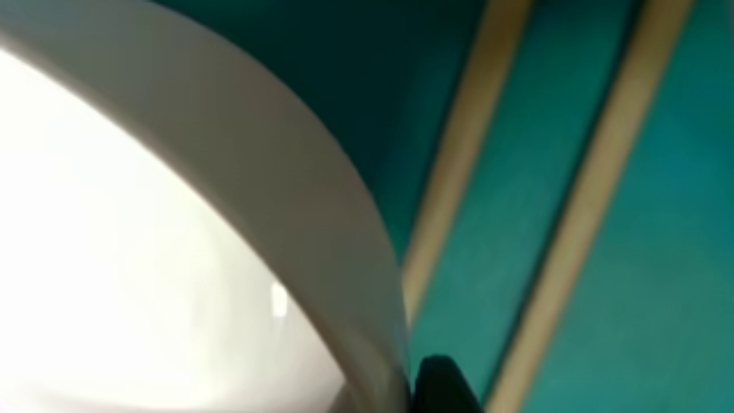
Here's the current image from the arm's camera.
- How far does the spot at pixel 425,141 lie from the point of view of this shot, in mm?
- Somewhere near 149 mm.
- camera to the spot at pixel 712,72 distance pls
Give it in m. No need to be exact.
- 0.13 m from the camera.
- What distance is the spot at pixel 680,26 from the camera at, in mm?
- I'd estimate 124 mm.
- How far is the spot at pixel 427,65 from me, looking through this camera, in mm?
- Looks like 142 mm.
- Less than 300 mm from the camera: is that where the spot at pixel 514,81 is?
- Yes
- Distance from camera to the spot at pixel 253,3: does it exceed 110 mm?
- Yes
